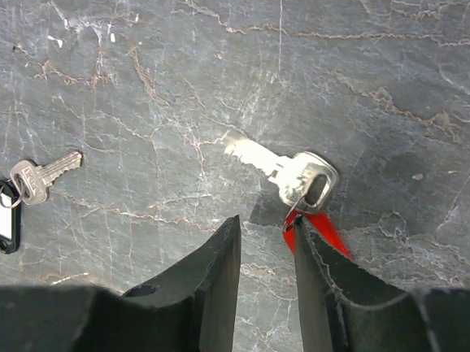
Distance from the claw tips to the black key seen at x=2, y=216 is estimated at 16.7 cm.
The range from the camera to the silver key seen at x=293, y=173 is 15.0 cm.
